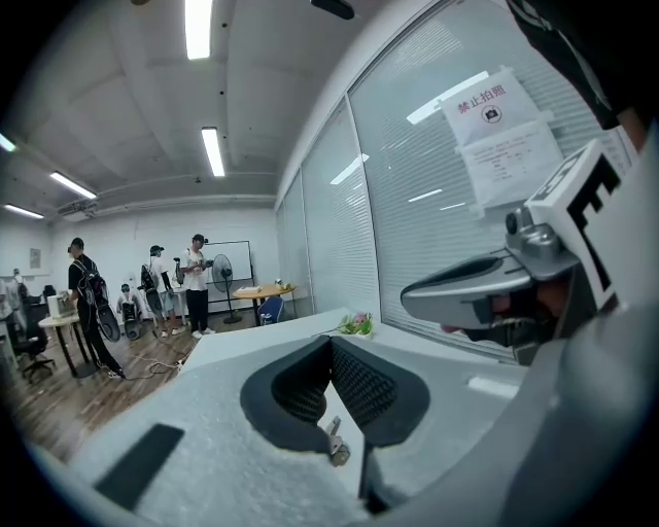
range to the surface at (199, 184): 9.5 feet
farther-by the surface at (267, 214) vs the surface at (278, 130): 4.8 feet
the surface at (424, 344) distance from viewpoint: 1.7 feet
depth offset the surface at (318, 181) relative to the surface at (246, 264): -6.0 feet
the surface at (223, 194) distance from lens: 10.5 feet
